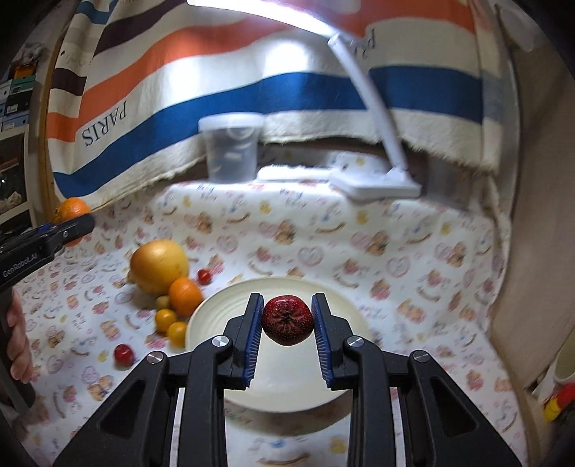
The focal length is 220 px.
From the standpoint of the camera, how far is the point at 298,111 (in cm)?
28.2

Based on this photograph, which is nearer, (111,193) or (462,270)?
(462,270)

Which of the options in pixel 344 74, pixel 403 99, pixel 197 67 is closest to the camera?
pixel 403 99

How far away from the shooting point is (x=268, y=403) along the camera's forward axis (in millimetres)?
147

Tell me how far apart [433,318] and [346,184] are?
0.235 metres

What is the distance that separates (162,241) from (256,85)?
0.940 feet

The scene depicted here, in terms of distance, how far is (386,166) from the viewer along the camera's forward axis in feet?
1.149

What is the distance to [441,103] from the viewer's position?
0.173 metres

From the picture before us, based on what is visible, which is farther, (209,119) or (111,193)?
(111,193)

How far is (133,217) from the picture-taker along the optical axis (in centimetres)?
36.7

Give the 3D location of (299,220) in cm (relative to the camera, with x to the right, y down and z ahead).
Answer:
(1.7, -3.0, 30.2)

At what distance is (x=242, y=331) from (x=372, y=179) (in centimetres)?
26.1

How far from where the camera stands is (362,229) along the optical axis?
0.944ft

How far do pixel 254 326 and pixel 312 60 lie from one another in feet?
1.141

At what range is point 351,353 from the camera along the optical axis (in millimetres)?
70

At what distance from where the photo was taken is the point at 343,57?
0.662 feet

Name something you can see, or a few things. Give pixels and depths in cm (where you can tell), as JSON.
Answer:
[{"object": "small dark red fruit", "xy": [286, 320], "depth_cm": 10.0}, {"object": "cream plate", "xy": [223, 316]}, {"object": "big yellow fruit", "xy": [159, 266], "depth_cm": 24.8}]

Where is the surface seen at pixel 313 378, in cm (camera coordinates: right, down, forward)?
(2.5, 13.2, 18.3)
